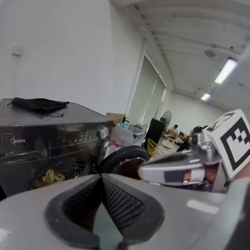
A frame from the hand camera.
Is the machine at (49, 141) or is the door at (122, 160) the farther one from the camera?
The door
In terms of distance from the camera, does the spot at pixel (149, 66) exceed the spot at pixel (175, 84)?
No
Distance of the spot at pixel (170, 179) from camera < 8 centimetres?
No
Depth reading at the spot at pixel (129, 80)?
182 centimetres
